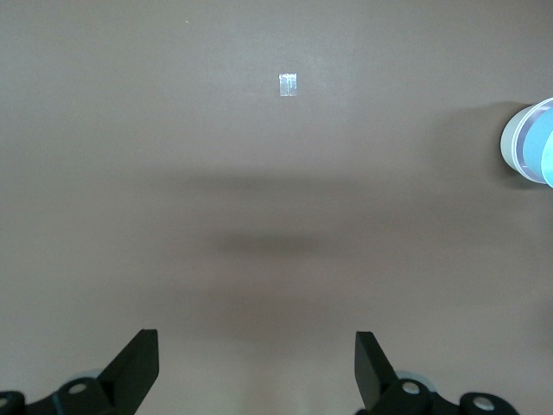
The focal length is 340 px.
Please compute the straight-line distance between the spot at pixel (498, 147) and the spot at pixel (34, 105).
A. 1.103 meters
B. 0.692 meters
B

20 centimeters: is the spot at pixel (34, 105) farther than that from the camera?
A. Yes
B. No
A

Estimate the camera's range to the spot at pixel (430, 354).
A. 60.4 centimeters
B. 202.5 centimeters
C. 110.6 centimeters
A

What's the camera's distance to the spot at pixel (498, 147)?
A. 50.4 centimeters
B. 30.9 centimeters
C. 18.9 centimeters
A

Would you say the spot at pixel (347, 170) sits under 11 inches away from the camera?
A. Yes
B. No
B

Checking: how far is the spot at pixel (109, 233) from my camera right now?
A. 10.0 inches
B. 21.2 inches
B

